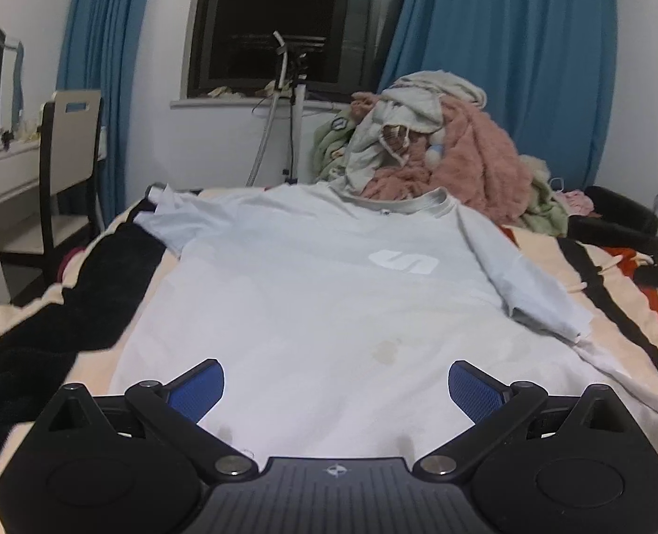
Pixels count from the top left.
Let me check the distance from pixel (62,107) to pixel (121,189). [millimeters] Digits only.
852
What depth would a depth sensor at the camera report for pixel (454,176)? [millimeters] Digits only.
1083
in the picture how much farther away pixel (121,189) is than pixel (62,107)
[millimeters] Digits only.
810
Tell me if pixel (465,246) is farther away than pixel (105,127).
No
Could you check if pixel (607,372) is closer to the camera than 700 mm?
Yes
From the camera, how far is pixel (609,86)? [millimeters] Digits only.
1405
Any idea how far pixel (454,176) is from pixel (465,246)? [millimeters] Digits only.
616
